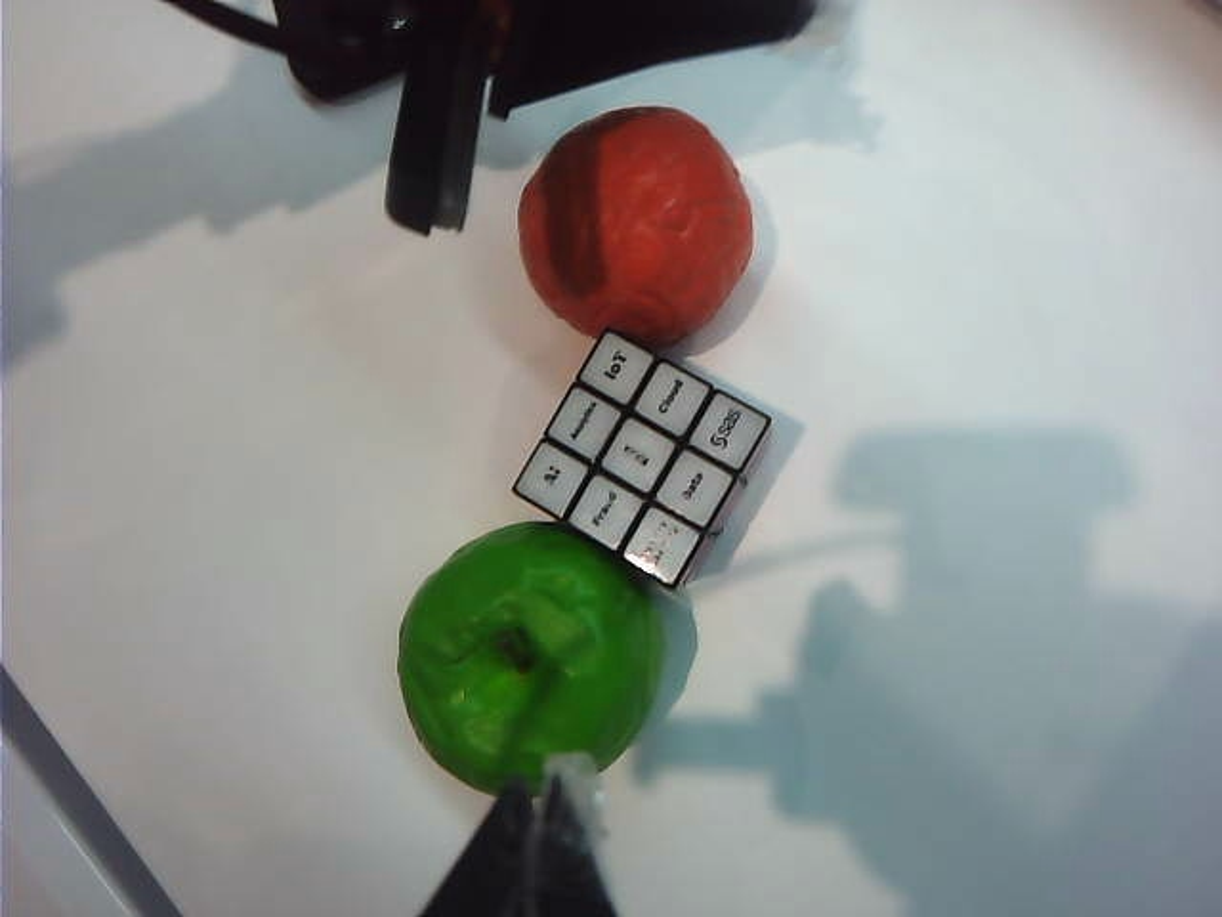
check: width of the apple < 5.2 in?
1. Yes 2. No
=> 1
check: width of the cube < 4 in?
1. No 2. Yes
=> 2
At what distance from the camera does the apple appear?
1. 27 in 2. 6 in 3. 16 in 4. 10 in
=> 4
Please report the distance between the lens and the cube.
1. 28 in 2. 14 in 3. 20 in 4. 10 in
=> 4
